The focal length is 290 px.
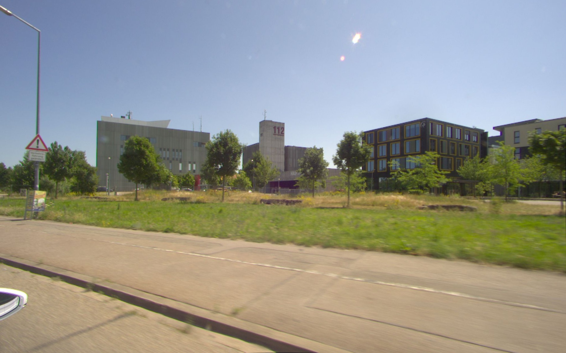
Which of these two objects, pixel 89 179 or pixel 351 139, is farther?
pixel 89 179

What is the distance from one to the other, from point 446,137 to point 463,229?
6307 cm

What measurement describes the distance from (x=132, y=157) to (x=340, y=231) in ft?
96.4

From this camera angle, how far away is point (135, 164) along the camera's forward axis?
31.1 m

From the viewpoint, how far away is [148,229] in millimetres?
9517

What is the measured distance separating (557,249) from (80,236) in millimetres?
11662

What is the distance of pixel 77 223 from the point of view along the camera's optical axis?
11445 mm

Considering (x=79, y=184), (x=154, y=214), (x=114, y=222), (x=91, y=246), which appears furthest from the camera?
(x=79, y=184)

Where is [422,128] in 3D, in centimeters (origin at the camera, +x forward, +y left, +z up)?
(6080, -2916, 1083)

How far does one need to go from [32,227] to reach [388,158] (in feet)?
221

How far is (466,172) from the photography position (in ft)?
153

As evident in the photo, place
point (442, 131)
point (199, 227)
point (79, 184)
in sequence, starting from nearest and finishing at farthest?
point (199, 227) → point (79, 184) → point (442, 131)

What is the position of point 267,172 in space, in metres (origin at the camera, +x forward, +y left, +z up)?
(49.44, 2.76, 1.48)

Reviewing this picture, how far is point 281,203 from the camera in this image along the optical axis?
24234mm

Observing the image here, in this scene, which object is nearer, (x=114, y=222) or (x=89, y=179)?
(x=114, y=222)

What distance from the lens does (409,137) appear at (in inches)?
2514

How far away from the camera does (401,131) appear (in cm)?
6536

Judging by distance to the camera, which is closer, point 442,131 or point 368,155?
point 368,155

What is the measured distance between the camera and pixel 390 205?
19743mm

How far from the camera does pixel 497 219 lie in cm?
1325

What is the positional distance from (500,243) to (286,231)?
18.2 feet

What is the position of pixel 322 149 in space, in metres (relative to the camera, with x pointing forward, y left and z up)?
(38.09, -5.15, 4.04)

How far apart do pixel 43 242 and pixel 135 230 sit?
2661 millimetres
